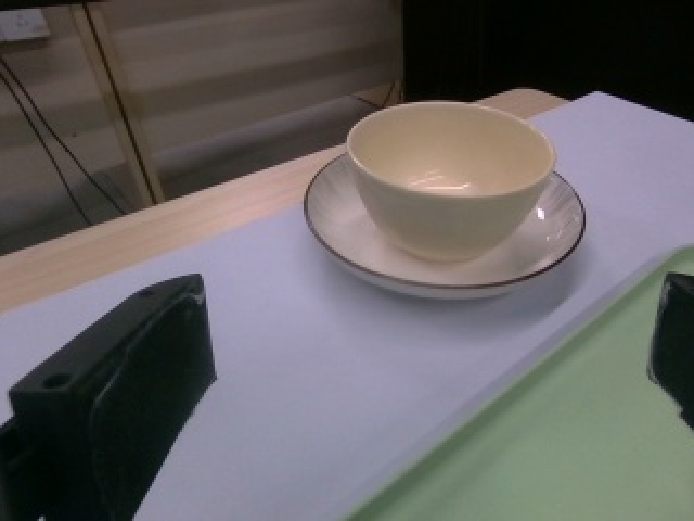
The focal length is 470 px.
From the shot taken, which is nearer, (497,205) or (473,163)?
(497,205)

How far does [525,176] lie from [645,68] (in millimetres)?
779

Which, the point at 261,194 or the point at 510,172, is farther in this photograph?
the point at 261,194

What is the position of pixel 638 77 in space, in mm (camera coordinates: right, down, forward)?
(559, -352, 858)

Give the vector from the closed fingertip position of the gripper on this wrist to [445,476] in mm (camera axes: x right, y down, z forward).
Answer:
(22, 81, 77)

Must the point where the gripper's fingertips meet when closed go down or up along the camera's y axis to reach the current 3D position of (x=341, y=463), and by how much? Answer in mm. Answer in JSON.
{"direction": "down", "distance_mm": 80}

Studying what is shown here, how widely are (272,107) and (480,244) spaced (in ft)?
4.659

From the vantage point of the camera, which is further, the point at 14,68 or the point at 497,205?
the point at 14,68

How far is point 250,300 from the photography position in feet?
0.928

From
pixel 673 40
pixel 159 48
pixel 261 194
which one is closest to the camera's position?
pixel 261 194

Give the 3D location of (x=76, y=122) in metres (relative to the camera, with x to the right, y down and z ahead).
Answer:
(-0.695, -0.356, 1.264)

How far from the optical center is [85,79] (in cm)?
122.6

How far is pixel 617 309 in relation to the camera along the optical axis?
0.248 metres

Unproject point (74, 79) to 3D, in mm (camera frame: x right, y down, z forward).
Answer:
(-673, -450, 1214)

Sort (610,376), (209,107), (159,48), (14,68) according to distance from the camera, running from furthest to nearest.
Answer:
1. (209,107)
2. (159,48)
3. (14,68)
4. (610,376)

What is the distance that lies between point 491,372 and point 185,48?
53.75 inches

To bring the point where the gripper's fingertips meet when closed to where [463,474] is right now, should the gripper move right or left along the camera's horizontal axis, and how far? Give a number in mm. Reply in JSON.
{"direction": "right", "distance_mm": 30}

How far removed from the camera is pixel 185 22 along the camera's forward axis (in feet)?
4.241

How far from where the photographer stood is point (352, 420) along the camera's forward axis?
0.718 ft

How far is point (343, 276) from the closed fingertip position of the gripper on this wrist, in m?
0.184

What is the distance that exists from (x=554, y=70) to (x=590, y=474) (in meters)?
1.053

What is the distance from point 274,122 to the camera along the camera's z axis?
6.825 feet

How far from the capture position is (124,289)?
0.968 ft

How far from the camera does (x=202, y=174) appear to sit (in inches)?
69.64

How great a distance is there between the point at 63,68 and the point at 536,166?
1281mm

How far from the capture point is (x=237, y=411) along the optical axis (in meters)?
0.226

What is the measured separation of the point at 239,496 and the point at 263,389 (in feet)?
0.168
